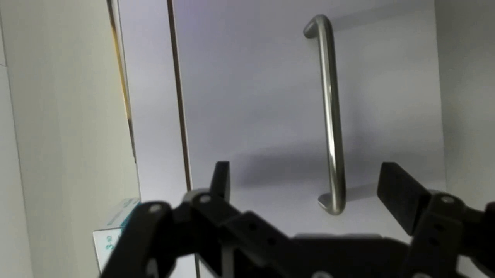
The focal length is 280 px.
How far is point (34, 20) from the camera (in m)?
0.74
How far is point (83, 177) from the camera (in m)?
0.76
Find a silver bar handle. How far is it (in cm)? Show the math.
Pixel: (318, 27)
Edges: (317, 15), (334, 214)
Size in pixels = √((334 - 317)² + (214 - 15)²) = 200 px
Actual size ≈ 9.9 cm
Distance = focal length × actual size / size in pixels = 280 × 9.9 / 200 = 13.9 cm
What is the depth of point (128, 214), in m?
0.28
